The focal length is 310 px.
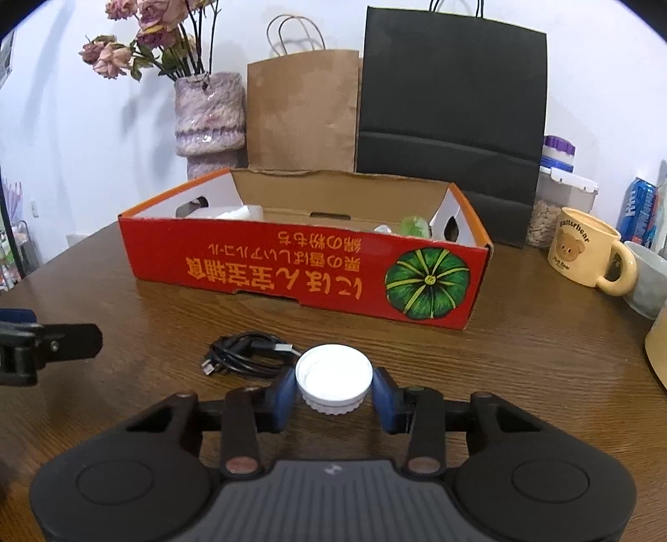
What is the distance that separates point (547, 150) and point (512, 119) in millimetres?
70

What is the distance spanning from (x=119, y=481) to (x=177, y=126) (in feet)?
1.842

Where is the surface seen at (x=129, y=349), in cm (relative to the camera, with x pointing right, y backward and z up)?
(-15.4, -19.5, -3.6)

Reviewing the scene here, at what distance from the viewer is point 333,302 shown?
237 millimetres

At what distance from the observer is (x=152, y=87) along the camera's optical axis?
510 mm

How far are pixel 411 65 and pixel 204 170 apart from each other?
0.376m

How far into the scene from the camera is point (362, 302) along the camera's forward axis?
230mm

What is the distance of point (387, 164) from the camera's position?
0.388 metres

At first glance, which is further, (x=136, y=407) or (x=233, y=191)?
(x=233, y=191)

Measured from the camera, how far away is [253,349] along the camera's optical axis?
0.188 m

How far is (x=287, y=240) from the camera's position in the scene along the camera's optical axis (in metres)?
0.213

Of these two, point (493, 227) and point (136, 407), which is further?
point (493, 227)

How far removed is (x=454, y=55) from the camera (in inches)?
11.12

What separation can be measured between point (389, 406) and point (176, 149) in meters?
0.551

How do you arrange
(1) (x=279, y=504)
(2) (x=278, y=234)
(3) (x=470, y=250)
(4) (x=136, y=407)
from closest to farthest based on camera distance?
1. (1) (x=279, y=504)
2. (4) (x=136, y=407)
3. (3) (x=470, y=250)
4. (2) (x=278, y=234)

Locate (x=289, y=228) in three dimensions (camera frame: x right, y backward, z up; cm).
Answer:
(-3.0, -20.7, 5.0)

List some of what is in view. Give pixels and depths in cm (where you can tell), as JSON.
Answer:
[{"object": "red cardboard box", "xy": [291, 267], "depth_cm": 22.6}, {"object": "jar", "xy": [559, 208]}, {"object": "yellow bear mug", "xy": [584, 254], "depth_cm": 28.4}, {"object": "grey bowl", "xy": [650, 284]}, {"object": "white ribbed cap", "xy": [333, 367], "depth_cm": 14.4}, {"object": "coiled black cable", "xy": [246, 355]}]

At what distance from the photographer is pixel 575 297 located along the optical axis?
10.93 inches
